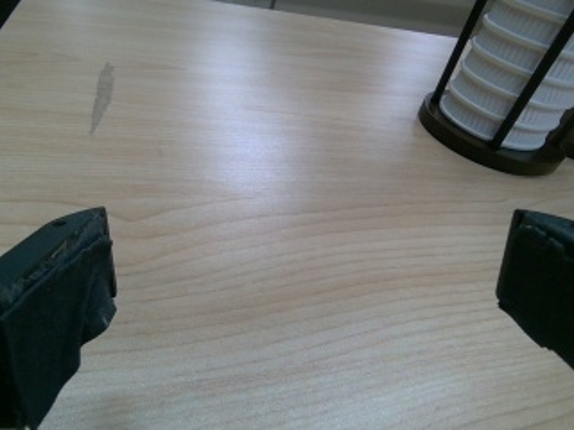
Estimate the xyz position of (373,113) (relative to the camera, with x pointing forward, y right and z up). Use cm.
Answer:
(29.8, 6.5, 7.7)

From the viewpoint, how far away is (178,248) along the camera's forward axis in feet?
0.510

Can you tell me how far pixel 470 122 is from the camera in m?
0.276

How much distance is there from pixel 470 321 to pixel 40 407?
155 mm

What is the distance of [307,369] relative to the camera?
130 millimetres

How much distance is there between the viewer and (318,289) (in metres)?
0.157

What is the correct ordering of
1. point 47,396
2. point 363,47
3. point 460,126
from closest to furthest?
point 47,396, point 460,126, point 363,47

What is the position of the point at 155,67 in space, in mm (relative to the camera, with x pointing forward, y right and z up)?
(272, -95, 106)

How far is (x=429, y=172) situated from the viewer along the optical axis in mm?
250

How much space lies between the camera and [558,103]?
0.255 meters

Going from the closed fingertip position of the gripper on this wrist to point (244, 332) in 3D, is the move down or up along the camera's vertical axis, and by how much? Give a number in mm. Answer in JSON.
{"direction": "down", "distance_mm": 35}

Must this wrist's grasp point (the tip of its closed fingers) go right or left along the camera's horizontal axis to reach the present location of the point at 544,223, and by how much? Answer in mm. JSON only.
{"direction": "right", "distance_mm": 48}

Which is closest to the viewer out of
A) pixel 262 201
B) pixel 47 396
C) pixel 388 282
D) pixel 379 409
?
pixel 47 396

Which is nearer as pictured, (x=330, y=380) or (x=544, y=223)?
(x=544, y=223)

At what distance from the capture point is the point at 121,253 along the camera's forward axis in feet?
0.480

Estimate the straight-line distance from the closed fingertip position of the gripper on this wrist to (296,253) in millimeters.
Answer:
57

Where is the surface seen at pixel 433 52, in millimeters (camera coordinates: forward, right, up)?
(466, 171, 191)

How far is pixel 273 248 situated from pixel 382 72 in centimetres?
27.1

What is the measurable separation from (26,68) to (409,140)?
10.03 inches

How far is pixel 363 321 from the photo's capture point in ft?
0.495

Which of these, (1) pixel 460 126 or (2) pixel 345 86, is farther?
(2) pixel 345 86

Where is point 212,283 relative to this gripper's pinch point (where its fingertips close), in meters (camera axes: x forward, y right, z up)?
(0.033, -0.032, -0.020)

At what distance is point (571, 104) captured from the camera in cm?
26.1

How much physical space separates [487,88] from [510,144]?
0.139 ft

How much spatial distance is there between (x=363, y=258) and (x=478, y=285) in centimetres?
5.5
